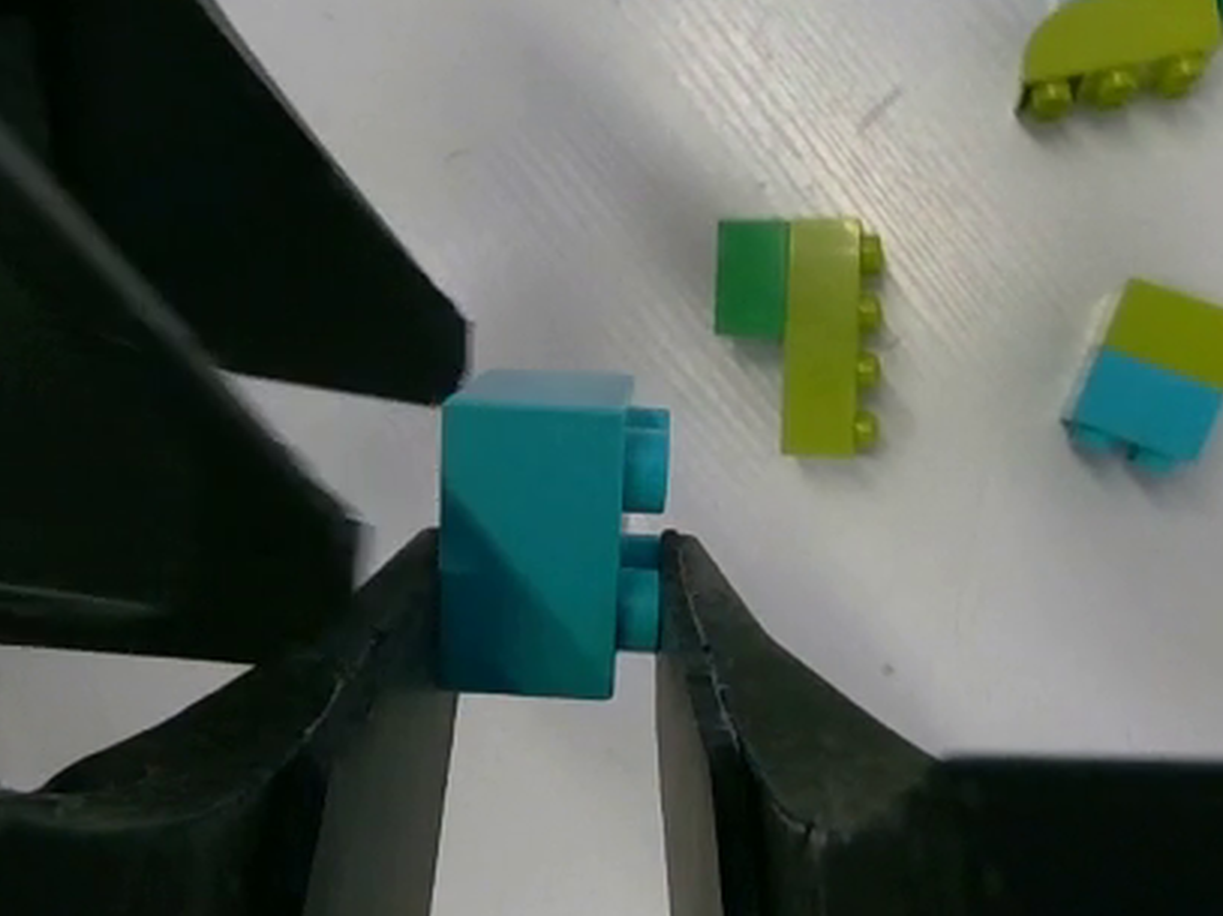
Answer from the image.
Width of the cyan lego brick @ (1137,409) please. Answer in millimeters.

31 millimetres

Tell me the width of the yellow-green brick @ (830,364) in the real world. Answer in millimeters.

20 millimetres

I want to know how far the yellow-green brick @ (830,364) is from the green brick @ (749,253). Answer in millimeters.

37 millimetres

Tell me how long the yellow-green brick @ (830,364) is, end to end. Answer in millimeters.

62 millimetres

